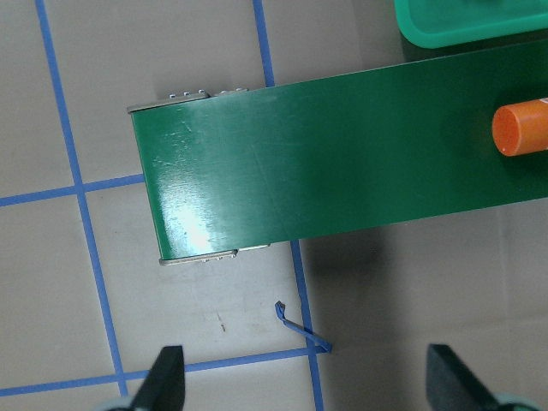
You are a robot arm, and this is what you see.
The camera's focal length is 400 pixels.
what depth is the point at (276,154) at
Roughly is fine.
38 centimeters
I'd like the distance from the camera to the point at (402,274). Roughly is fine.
47 centimeters
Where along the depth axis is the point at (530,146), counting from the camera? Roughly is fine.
35 centimeters
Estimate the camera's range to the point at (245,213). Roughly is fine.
39 centimeters
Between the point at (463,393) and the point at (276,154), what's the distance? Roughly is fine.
29 centimeters
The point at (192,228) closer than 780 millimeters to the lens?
Yes
